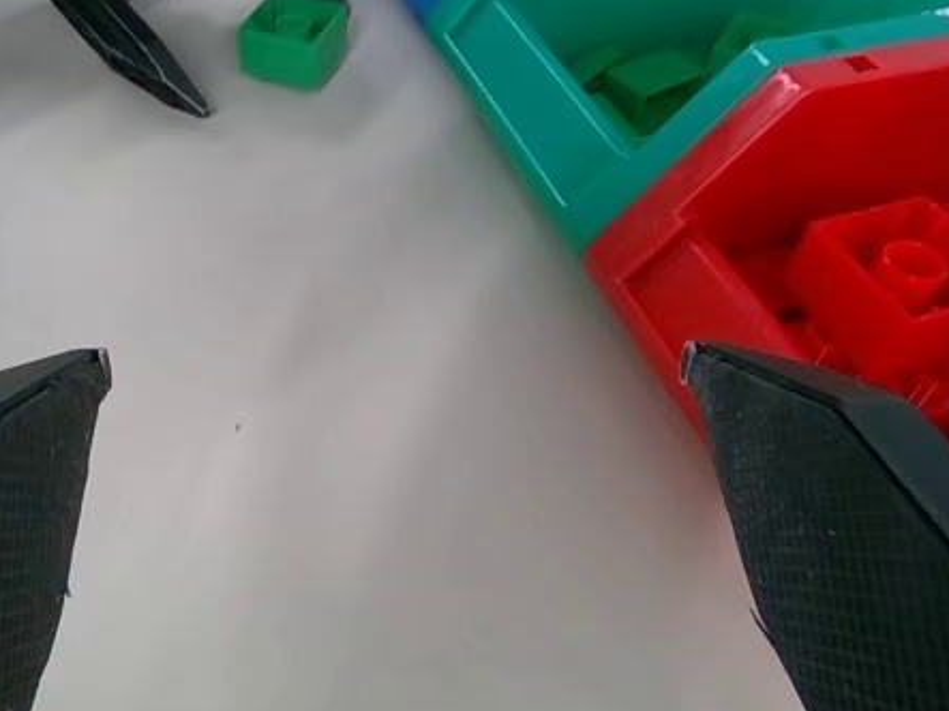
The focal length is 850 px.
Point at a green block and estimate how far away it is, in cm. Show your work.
Location: (294, 39)
Edge pixels: (238, 33), (346, 49)
Span in the image = sqrt((346 - 238)^2 + (49 - 33)^2) = 109 px
True span: about 4.0 cm
Depth = focal length * true span / span in the image = 850 * 4.0 / 109 = 31.2 cm
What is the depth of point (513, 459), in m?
0.212
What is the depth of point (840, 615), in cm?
7.2
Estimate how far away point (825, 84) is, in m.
0.186
